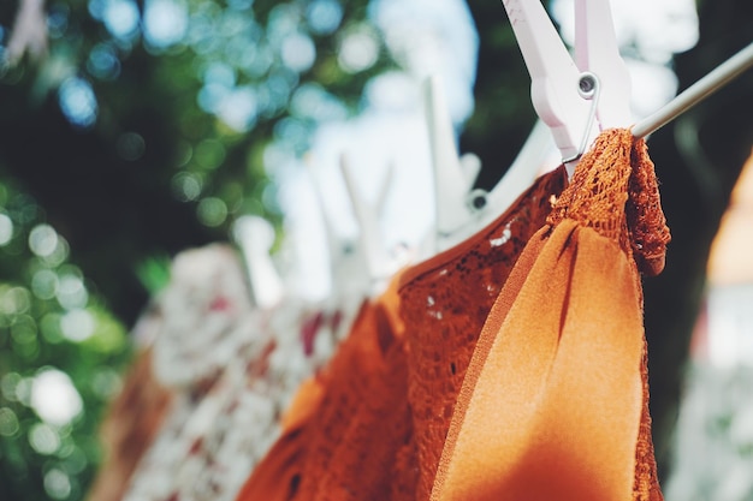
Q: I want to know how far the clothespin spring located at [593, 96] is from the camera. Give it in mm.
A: The clothespin spring located at [593, 96] sits about 381 mm away.
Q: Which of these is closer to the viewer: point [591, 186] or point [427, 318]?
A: It looks like point [591, 186] is nearer.
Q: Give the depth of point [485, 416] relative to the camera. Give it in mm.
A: About 351 mm from the camera.
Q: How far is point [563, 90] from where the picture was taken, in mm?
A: About 379 mm.
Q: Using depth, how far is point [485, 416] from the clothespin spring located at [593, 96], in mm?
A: Roughly 101 mm in a straight line.
